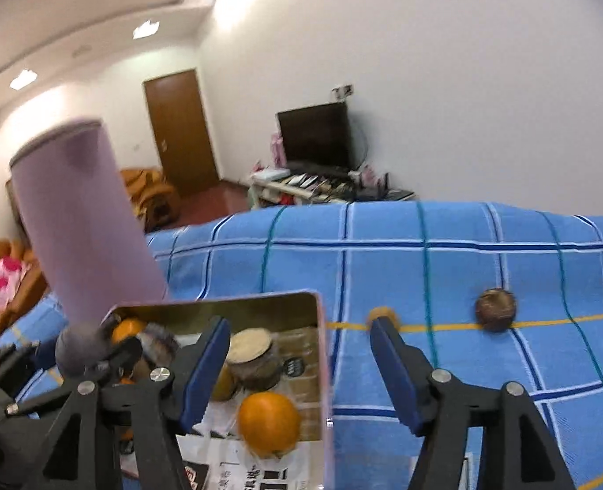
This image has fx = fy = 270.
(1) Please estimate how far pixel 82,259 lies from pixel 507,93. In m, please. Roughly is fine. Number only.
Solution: 1.41
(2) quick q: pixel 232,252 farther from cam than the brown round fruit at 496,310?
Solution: Yes
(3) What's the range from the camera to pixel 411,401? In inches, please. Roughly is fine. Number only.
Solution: 3
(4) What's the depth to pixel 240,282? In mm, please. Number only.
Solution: 278
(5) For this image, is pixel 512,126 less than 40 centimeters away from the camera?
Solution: No
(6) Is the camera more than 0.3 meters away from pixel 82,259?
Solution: No
